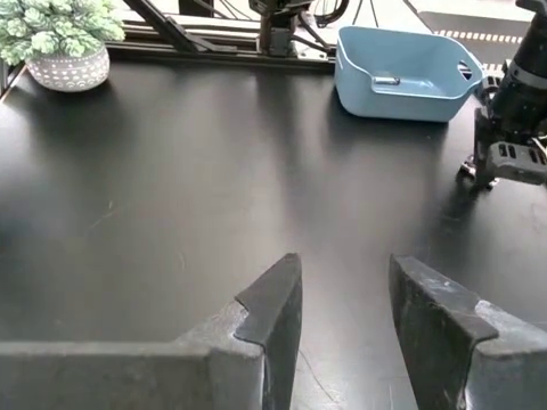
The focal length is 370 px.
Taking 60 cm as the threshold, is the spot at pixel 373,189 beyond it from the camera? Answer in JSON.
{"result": false}
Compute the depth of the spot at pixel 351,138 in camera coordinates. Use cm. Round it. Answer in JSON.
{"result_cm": 51}
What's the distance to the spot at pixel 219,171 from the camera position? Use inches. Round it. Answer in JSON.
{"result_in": 17}
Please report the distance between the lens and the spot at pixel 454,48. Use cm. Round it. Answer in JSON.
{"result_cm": 56}
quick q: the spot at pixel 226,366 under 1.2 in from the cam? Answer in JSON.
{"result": false}
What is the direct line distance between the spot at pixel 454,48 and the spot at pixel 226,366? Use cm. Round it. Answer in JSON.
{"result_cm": 66}
